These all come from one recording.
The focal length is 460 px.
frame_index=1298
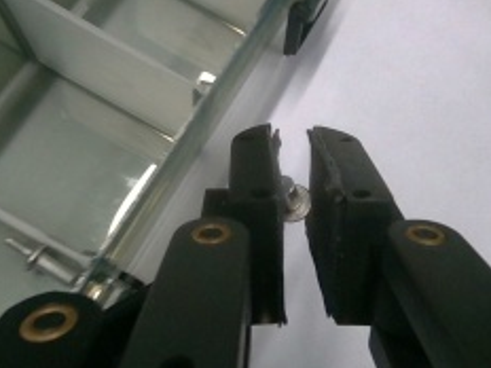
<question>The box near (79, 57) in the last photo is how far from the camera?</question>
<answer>5.3 inches</answer>
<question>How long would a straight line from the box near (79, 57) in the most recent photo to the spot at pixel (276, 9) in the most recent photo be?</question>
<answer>2.3 inches</answer>
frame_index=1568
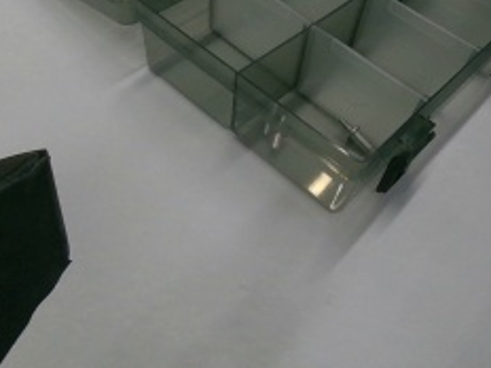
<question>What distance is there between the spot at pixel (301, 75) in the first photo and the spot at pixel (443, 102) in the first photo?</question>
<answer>2.2 inches</answer>
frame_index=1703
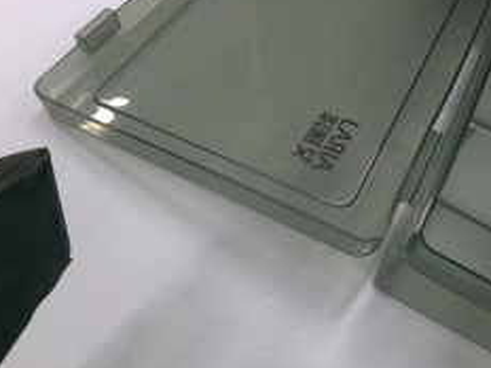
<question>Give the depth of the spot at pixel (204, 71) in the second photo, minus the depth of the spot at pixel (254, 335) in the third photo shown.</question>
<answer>2.2 inches</answer>
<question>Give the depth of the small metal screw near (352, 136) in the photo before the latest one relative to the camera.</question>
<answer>8.8 inches</answer>
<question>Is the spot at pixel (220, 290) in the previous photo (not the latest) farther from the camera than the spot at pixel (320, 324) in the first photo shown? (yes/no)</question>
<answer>yes</answer>
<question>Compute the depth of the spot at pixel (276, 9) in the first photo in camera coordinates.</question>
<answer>5.1 inches</answer>
